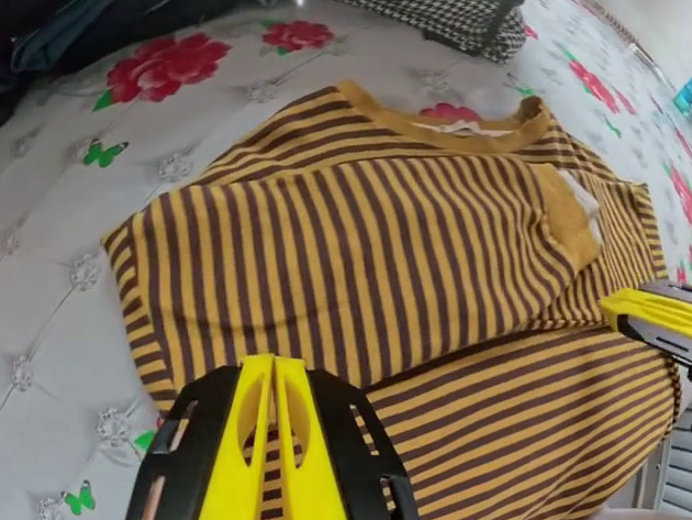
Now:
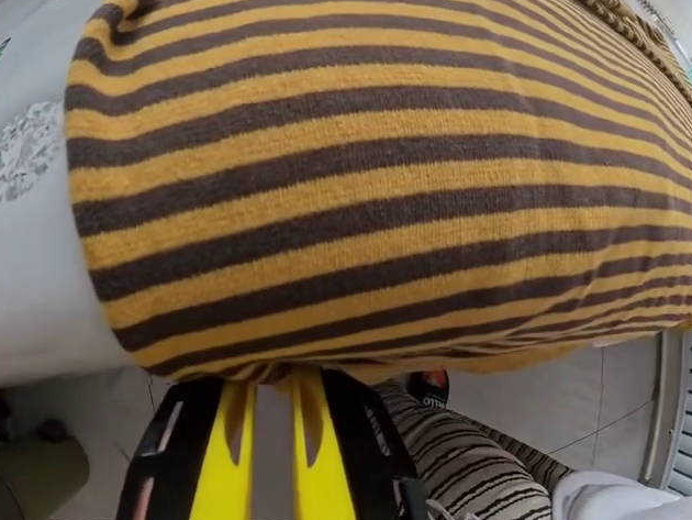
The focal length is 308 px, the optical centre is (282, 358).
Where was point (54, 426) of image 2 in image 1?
hidden
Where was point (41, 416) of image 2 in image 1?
hidden
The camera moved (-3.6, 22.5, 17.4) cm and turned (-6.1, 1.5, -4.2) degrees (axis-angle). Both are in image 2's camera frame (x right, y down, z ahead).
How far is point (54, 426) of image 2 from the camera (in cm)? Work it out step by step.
In image 1: hidden, so can't triangulate
Depth ≈ 98.3 cm
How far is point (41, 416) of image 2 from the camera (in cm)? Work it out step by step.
In image 1: hidden, so can't triangulate
Depth ≈ 98.1 cm
